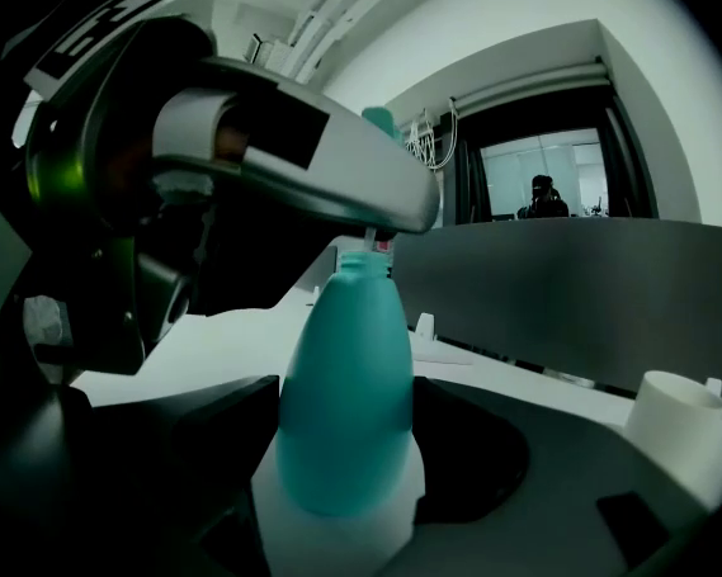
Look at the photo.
Identify the one closer to the camera: point column 452, row 327 or point column 440, row 159.
Answer: point column 452, row 327
If you stretched a string from point column 505, row 391 straight to point column 452, row 327, how long would it be, in cm?
Answer: 17.4 centimeters
From the camera, how far is point column 423, row 122, in cm?
Answer: 75.6 centimeters
Report the depth difference of point column 461, row 159 with respect to point column 203, row 343. Give it in cm.
Answer: 47.7 centimeters
I want to know how far point column 479, row 161 is from the camera. Give it in cm.
Answer: 80.6 centimeters
what is distance of point column 505, row 391 to the camera
Give it in cm.
Answer: 20.6 centimeters
